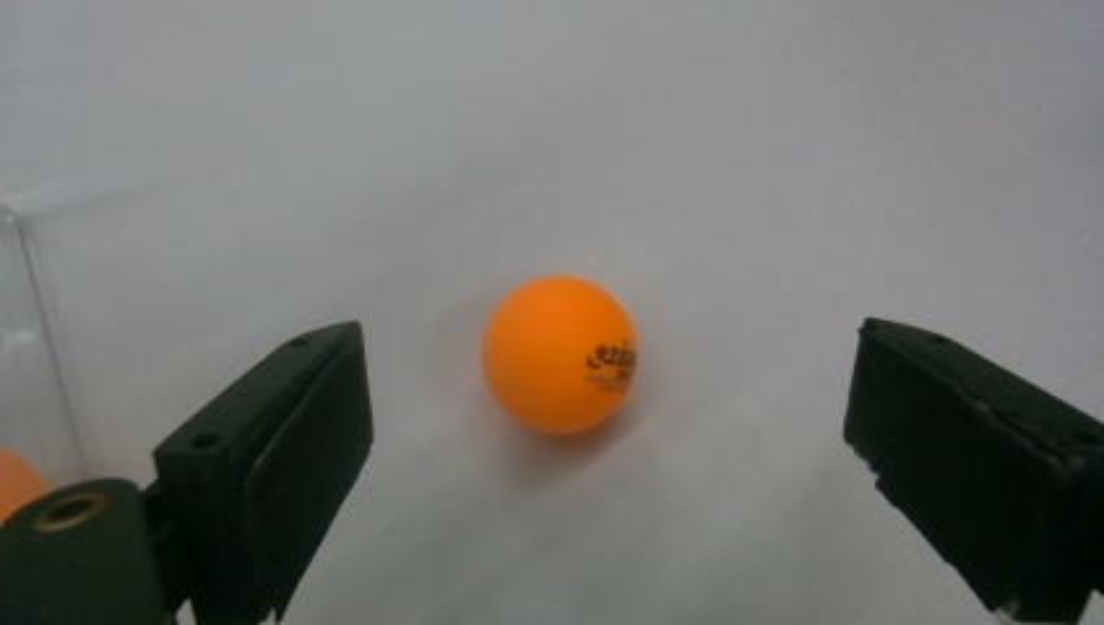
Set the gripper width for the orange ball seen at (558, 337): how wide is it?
around 3.7 centimeters
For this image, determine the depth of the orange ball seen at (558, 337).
around 13.1 centimeters
